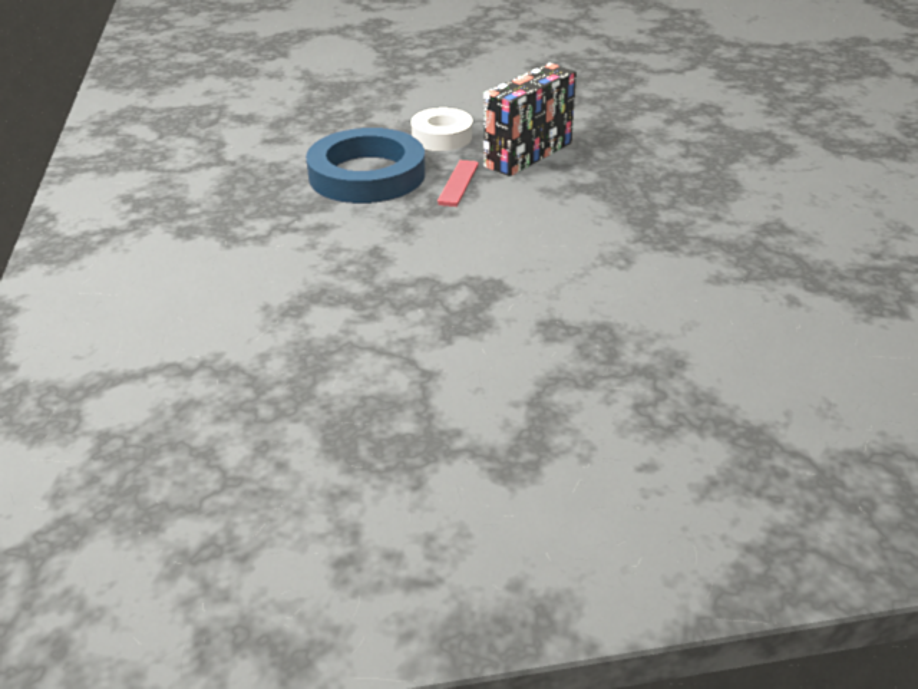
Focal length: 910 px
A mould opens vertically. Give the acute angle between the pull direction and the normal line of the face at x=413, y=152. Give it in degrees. roughly 1°
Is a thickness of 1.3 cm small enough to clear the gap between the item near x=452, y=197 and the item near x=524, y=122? nope
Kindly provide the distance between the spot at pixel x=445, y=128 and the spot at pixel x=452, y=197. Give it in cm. roughly 12.0 cm
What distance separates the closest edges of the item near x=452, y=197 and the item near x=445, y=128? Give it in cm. roughly 3.4 cm
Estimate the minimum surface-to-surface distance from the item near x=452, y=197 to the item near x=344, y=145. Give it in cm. roughly 2.6 cm
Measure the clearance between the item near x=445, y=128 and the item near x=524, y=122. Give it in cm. roughly 4.6 cm
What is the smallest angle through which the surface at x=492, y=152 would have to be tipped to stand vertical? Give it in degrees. roughly 0°
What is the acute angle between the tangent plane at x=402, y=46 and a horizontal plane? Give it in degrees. roughly 0°
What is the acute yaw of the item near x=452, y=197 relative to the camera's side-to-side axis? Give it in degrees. roughly 76°
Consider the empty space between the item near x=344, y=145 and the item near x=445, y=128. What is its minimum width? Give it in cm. roughly 2.2 cm
